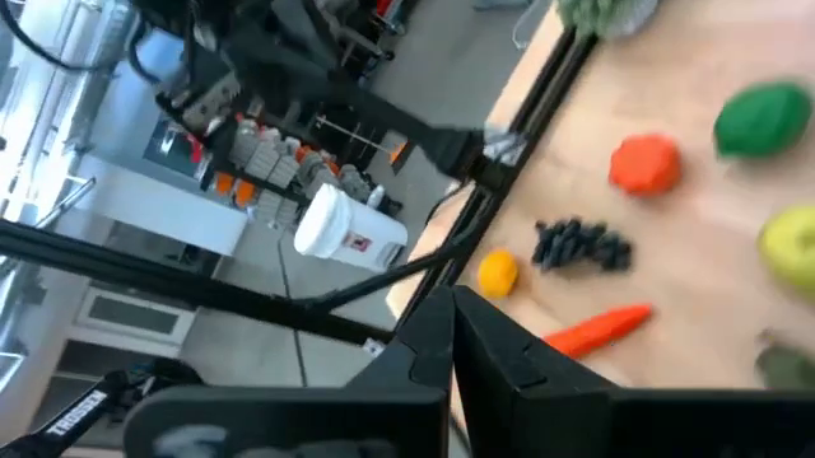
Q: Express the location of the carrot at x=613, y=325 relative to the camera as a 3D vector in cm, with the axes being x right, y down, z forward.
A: (23.3, 10.7, 46.8)
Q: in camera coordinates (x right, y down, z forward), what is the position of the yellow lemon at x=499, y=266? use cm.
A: (13.7, 5.3, 62.3)
